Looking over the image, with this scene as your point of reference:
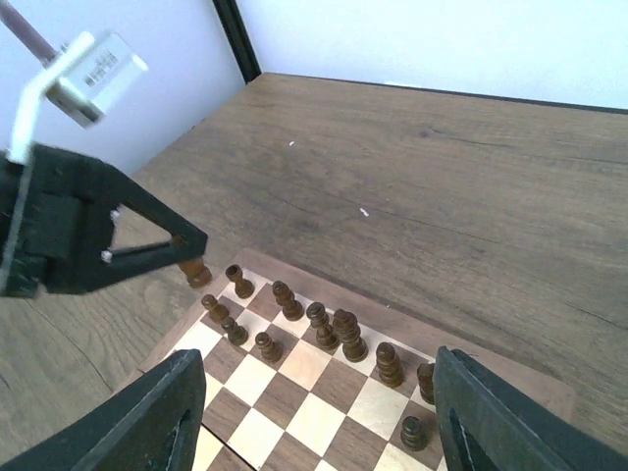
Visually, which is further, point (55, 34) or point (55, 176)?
point (55, 34)

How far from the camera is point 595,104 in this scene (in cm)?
45.3

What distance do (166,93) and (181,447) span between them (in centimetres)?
69.2

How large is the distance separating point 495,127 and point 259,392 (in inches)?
15.30

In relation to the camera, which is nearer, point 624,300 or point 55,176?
point 55,176

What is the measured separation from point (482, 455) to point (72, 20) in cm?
67.9

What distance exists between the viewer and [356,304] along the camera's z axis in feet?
1.00

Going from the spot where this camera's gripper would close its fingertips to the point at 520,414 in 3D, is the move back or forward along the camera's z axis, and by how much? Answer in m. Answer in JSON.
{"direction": "back", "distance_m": 0.035}

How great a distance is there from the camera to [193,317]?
1.109 ft

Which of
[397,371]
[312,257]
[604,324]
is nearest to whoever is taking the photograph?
[397,371]

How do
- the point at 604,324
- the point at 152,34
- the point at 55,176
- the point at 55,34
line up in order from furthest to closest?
the point at 152,34 → the point at 55,34 → the point at 604,324 → the point at 55,176

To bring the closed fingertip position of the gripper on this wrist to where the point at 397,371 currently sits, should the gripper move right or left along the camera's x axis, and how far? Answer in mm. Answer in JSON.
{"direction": "right", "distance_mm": 54}

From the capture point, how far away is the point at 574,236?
32.3cm

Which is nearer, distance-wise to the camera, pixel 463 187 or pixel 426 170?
pixel 463 187

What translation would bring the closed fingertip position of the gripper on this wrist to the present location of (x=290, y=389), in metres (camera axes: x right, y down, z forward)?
(-0.017, 0.075, 0.177)

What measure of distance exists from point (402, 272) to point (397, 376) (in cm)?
11.4

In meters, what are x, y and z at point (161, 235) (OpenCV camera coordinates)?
(-0.185, 0.001, 0.468)

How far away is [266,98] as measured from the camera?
25.61 inches

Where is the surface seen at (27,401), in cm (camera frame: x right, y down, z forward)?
(-26.6, 15.6, 35.5)

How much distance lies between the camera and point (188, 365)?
8.6 cm

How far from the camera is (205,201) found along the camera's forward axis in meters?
0.49

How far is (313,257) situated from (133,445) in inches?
12.72

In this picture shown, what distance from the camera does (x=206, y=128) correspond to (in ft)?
2.08

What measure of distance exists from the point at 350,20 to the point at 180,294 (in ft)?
1.52

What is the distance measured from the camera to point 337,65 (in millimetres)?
647

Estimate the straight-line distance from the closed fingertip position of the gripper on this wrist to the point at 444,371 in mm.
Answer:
30

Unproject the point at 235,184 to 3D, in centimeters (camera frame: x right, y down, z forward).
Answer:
(-10.0, -6.6, 50.2)
